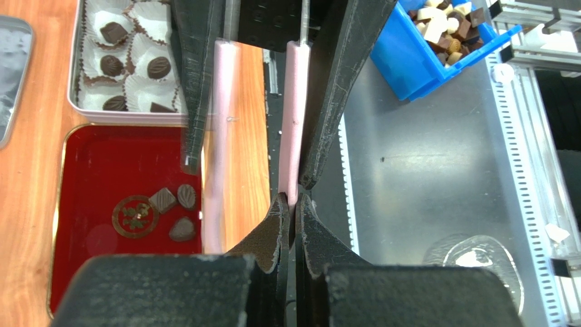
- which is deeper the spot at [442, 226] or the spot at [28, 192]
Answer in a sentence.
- Comparing the spot at [28, 192] and the spot at [442, 226], the more distant object is the spot at [442, 226].
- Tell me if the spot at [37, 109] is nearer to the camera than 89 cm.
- yes
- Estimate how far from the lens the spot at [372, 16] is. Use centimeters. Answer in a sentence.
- The spot at [372, 16] is at a depth of 10.7 cm.
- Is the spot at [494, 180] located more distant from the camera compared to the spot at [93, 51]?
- yes
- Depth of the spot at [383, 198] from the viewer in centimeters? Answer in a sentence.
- Along the camera's viewing axis, the spot at [383, 198] is 47.2 cm out.
